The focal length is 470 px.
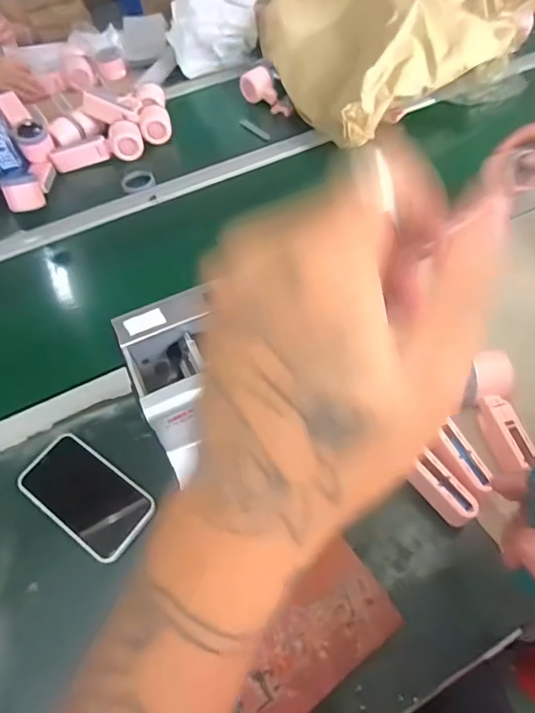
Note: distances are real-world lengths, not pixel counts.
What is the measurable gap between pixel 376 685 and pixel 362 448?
36.7cm

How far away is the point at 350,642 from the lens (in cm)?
38.5

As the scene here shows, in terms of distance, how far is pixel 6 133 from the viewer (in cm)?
78.9

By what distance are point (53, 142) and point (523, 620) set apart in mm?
989

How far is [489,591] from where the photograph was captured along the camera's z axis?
431 mm

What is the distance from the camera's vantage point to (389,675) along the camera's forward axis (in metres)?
0.402

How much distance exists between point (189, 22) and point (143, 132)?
1.000 feet

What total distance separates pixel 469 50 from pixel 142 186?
0.642 m

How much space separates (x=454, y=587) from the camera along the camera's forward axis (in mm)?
437

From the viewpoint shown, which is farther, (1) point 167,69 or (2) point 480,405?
(1) point 167,69

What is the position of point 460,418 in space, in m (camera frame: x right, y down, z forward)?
(0.216, 0.069, 0.518)

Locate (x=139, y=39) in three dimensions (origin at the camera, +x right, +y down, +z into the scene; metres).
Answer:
(-0.337, -0.837, 1.208)

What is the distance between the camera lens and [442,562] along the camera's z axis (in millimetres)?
447

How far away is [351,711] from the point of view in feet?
1.288

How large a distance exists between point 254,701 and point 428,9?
1015mm

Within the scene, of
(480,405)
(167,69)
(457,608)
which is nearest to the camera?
(457,608)

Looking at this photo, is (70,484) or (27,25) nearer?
(70,484)

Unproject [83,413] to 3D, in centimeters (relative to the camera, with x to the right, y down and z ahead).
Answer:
(-22.4, 6.9, 57.5)

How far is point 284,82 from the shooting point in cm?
92.5

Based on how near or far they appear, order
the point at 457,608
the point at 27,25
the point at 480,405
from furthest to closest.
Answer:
the point at 27,25, the point at 480,405, the point at 457,608

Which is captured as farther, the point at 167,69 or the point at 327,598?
the point at 167,69

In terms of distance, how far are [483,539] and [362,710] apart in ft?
0.600

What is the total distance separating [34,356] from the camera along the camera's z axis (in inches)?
47.06
